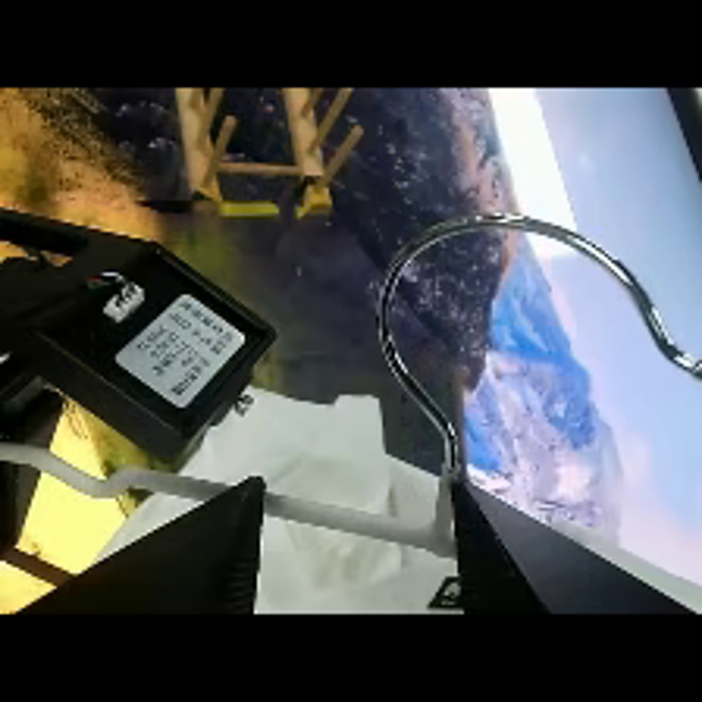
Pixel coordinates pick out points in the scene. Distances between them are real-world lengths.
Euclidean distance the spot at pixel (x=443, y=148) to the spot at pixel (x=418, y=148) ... 3cm.
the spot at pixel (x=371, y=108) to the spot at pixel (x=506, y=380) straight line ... 28cm.
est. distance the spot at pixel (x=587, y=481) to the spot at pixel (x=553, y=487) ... 4cm.
